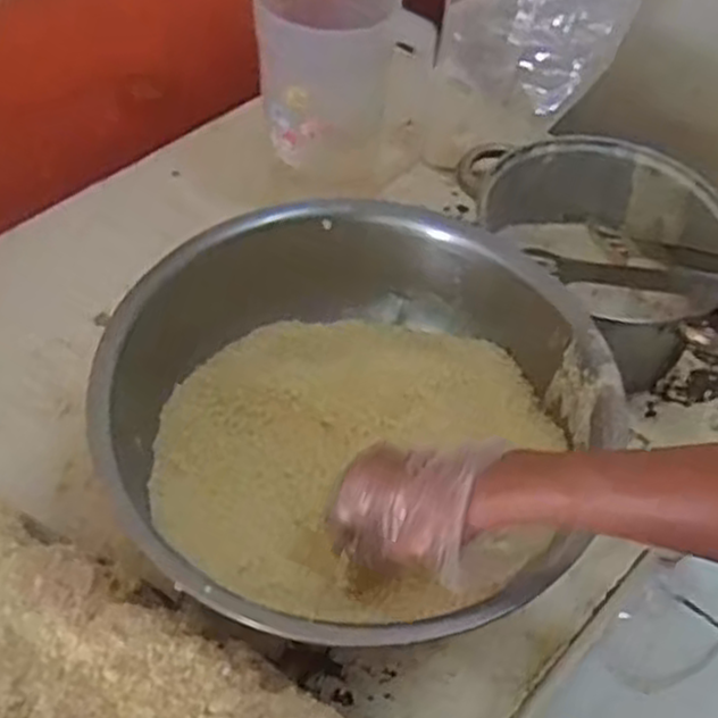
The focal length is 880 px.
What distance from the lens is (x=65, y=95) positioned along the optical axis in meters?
0.998

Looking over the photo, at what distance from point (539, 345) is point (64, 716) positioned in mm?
454

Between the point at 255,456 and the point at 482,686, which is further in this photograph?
the point at 255,456

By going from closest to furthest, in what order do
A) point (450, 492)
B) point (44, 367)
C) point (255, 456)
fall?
point (450, 492), point (255, 456), point (44, 367)

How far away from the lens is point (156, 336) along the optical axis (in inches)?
28.48

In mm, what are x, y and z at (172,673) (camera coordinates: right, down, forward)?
(-121, 204, 556)

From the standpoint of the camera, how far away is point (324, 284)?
775 millimetres

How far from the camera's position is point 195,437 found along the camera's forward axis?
717 millimetres

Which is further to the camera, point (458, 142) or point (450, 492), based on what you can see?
point (458, 142)

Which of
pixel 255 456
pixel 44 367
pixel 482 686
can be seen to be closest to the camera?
pixel 482 686

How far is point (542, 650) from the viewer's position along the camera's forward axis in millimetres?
659

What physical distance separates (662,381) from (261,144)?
19.68 inches

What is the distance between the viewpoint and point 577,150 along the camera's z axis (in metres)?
0.853

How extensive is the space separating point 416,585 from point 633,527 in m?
0.159

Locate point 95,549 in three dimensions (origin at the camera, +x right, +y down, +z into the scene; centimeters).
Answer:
(-20.6, 15.0, 68.3)

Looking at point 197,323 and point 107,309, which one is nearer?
point 197,323

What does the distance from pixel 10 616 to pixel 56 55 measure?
637mm

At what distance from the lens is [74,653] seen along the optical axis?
56.5 cm

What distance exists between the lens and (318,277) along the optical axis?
77.1 cm

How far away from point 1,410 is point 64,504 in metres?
0.118

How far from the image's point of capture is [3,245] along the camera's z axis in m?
0.860

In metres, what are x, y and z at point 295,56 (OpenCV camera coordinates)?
(-0.059, -0.283, 0.856)

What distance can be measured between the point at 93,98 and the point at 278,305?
1.352ft
